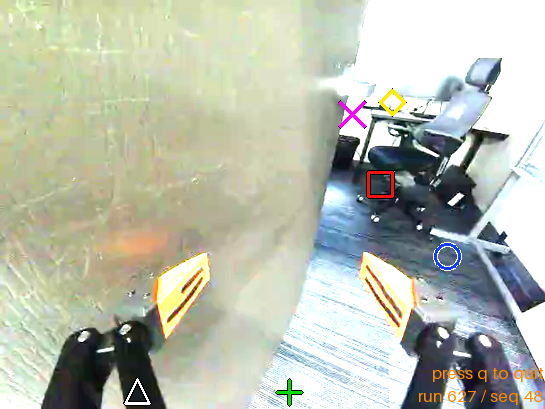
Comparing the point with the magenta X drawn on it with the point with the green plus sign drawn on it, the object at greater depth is the point with the magenta X drawn on it.
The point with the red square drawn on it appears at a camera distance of 2.44 meters.
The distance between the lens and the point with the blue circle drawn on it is 1.45 meters.
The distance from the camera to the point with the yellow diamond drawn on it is 2.38 meters.
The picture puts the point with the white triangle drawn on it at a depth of 0.08 meters.
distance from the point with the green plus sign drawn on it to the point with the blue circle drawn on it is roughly 1.41 meters
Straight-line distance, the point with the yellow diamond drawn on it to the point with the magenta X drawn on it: 0.46 meters.
